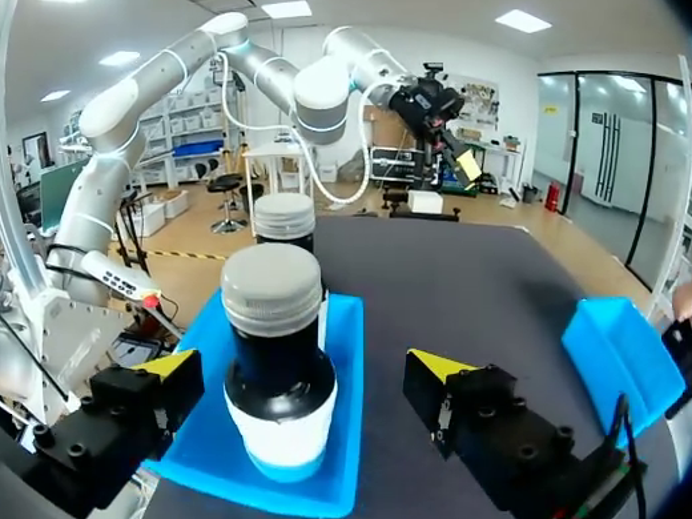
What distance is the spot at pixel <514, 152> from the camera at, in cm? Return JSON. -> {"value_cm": 391.6}
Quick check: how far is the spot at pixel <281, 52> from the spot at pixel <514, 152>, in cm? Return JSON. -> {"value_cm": 409.1}
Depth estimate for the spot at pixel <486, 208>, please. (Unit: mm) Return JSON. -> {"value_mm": 3328}
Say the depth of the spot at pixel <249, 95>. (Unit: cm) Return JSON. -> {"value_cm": 363.6}
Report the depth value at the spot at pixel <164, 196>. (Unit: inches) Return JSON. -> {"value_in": 108.9}
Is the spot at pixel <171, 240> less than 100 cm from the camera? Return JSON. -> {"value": false}
